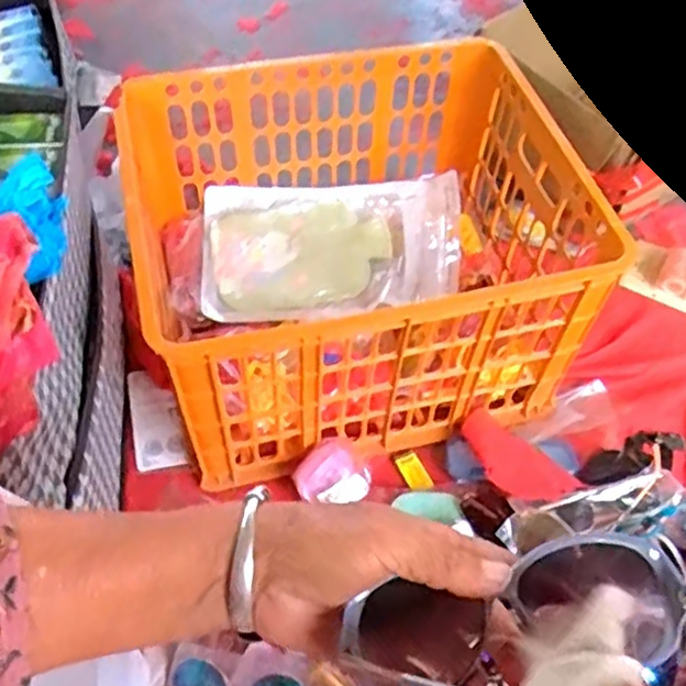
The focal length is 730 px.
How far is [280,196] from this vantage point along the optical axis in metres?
1.007

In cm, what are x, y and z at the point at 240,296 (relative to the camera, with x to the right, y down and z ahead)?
(-13.0, -5.9, 91.9)

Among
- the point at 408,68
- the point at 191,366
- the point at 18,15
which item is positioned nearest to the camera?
the point at 191,366

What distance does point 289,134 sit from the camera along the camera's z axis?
95.6 cm

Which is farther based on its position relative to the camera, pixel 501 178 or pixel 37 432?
pixel 501 178

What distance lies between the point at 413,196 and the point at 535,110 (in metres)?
0.223

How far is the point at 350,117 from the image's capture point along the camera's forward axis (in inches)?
37.87

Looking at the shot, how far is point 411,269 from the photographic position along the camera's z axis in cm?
94.5

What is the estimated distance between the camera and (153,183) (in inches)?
36.76

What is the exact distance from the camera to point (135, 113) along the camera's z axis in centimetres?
85.2

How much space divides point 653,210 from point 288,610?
1037 mm

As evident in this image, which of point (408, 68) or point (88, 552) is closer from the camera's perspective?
point (88, 552)

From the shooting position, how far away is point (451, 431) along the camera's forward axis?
88.2cm

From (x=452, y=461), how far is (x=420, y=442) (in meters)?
0.048

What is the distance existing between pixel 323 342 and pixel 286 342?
0.036 metres

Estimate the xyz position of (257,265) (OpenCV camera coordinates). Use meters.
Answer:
(-0.112, -0.102, 0.954)

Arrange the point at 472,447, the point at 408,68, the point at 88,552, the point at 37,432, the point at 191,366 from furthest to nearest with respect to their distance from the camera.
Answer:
the point at 408,68 → the point at 472,447 → the point at 191,366 → the point at 37,432 → the point at 88,552

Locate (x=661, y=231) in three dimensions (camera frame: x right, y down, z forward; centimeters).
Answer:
(48.6, -17.0, 110.8)

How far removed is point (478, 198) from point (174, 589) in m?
0.840

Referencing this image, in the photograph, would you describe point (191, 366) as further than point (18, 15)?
No

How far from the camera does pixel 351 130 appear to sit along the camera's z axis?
97.7 centimetres

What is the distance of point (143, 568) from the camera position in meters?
0.299

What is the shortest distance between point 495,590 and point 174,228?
0.787 m
